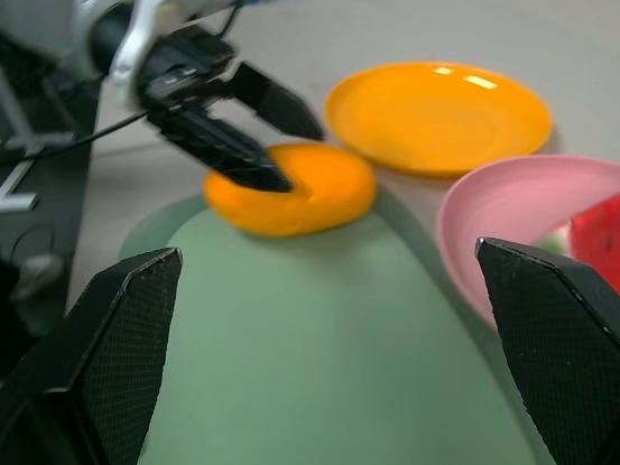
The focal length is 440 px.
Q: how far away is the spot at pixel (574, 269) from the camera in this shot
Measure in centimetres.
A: 7.6
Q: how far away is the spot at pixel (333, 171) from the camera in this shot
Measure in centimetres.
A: 27.5
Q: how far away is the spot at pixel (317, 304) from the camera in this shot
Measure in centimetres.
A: 26.3
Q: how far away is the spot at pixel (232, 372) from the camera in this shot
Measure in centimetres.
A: 23.4
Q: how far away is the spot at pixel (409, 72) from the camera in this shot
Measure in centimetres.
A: 47.2
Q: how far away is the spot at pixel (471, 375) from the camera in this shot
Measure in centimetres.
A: 22.9
